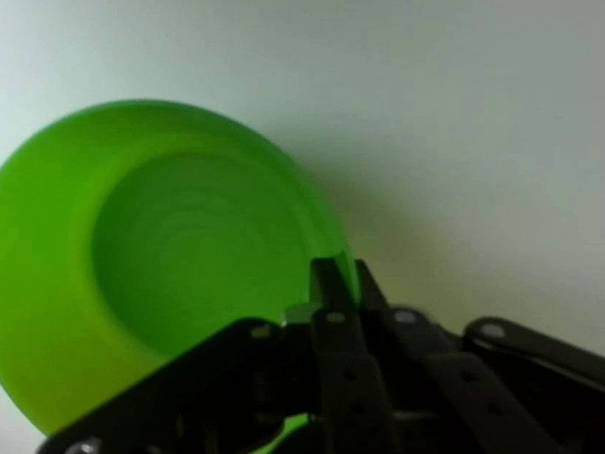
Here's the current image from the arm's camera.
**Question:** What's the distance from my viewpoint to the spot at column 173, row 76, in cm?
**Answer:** 17.9

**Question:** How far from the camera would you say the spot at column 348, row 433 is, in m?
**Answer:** 0.082

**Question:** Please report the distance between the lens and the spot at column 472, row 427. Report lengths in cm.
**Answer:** 8.8

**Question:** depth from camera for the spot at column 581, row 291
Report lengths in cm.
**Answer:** 20.1

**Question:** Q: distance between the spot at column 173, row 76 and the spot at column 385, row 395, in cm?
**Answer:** 13.0

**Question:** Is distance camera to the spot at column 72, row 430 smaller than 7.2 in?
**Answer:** yes

